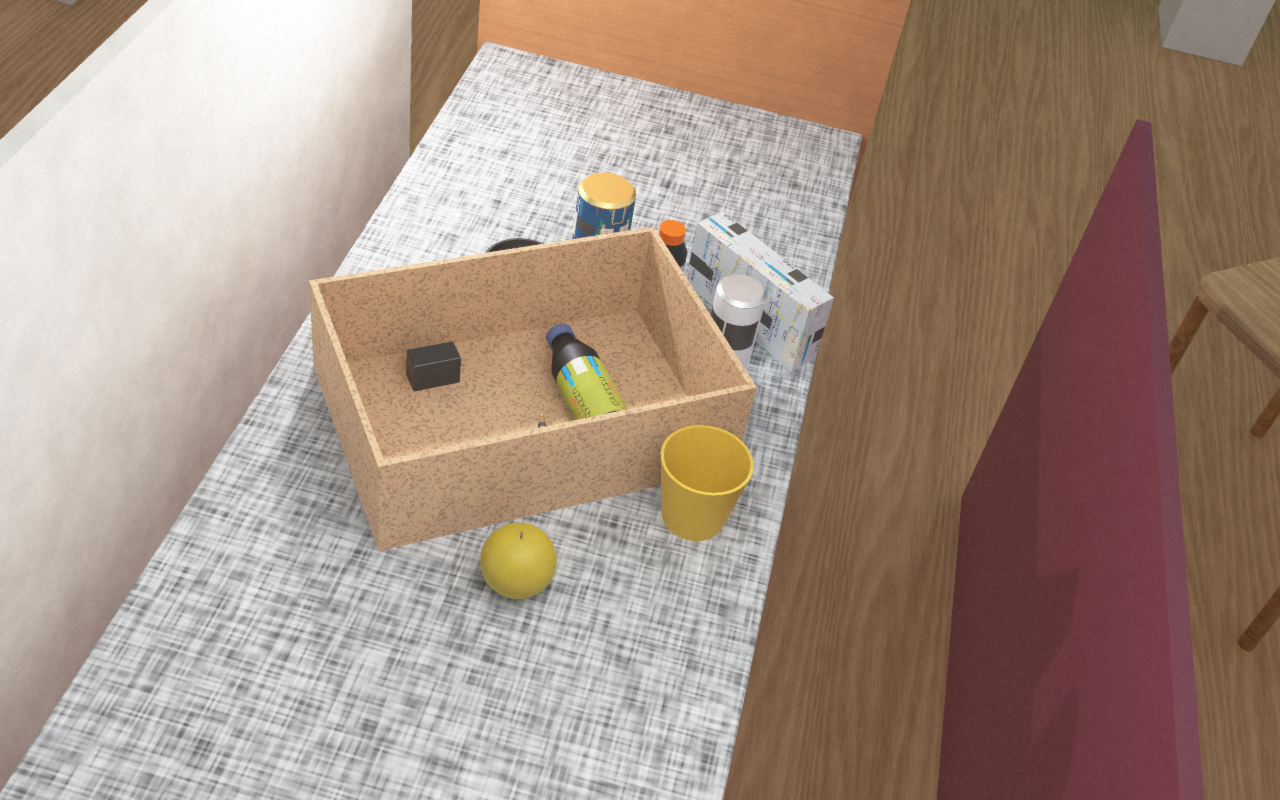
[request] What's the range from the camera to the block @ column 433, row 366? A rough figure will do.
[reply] About 1.4 meters.
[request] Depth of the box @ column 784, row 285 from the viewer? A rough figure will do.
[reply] About 1.5 meters.
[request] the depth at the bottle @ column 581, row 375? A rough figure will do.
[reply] About 1.4 meters.
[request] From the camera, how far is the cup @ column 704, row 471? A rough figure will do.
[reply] About 1.4 meters.
